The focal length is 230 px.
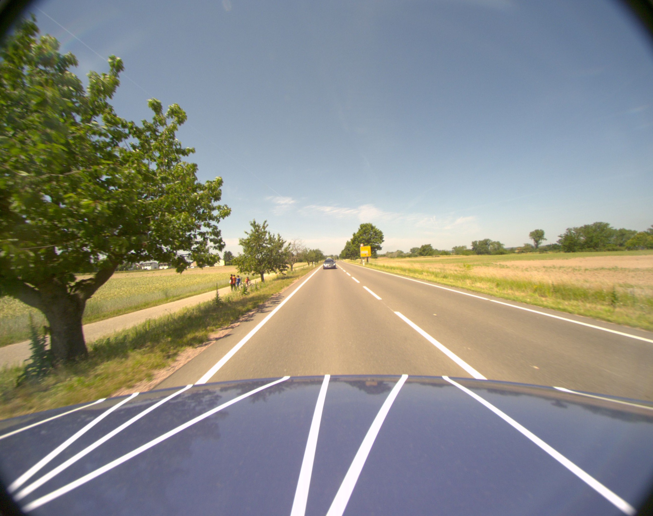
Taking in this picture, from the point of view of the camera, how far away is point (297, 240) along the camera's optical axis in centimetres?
3608

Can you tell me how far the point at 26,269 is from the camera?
3398 mm

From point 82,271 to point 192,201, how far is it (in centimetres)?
254

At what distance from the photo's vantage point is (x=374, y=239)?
53925mm

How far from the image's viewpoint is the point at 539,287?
8.48 metres

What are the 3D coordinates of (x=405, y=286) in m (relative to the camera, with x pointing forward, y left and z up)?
(12.37, -4.20, -1.41)

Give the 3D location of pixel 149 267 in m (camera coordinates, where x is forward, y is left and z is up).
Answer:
(5.53, 4.31, -0.16)

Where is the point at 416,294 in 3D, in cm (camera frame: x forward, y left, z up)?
(968, -373, -145)

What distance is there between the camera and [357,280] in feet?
54.1

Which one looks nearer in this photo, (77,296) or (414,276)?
(77,296)

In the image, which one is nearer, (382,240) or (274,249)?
(274,249)

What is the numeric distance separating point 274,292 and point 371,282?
255 inches

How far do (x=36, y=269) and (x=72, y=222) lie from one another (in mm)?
1160

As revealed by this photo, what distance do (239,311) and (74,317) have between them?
3.82 meters

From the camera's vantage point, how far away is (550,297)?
8026mm

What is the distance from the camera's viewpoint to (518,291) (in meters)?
9.78

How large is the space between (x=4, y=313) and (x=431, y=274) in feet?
78.3

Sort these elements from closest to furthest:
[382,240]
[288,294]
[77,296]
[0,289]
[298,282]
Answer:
1. [0,289]
2. [77,296]
3. [288,294]
4. [298,282]
5. [382,240]

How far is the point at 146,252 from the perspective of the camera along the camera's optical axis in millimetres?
4935

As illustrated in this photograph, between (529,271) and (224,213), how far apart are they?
3113cm

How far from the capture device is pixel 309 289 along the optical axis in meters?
12.5

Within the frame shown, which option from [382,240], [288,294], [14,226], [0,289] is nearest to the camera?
[14,226]

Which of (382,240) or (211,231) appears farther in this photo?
(382,240)
